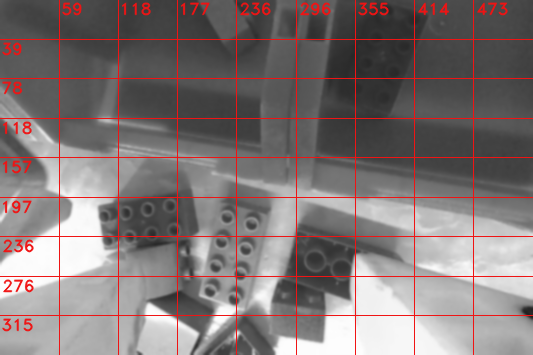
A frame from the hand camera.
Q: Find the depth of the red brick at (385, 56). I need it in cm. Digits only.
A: 21.3
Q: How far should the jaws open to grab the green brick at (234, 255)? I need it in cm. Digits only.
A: 3.1
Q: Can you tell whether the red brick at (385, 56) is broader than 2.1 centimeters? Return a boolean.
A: True
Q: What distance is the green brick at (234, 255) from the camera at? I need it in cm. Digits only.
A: 22.7
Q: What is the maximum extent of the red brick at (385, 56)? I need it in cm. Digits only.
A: 6.5
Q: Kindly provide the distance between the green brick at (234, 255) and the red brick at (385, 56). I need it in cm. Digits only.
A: 15.2
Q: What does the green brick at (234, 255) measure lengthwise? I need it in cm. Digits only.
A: 6.5
